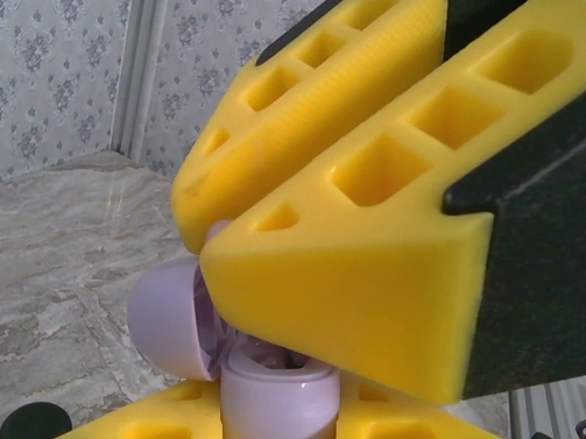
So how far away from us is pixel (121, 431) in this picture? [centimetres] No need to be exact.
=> 6 cm
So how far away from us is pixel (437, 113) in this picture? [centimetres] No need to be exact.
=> 6 cm
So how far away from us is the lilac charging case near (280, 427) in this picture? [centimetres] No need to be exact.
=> 7 cm
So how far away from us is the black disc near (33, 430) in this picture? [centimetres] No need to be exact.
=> 32 cm
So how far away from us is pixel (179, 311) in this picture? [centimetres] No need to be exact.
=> 7 cm
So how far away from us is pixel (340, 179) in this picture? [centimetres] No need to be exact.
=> 6 cm
